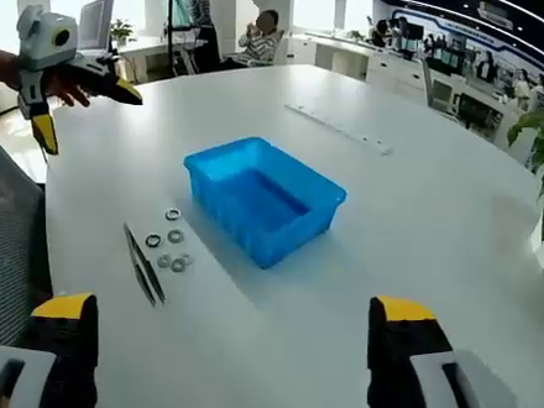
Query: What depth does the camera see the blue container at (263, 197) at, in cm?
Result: 34.9
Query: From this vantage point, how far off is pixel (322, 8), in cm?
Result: 388.7
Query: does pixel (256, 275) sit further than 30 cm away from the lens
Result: No.
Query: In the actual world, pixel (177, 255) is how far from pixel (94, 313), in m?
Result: 0.176
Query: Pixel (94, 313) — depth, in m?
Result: 0.086
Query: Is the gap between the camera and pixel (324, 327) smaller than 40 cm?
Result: Yes.
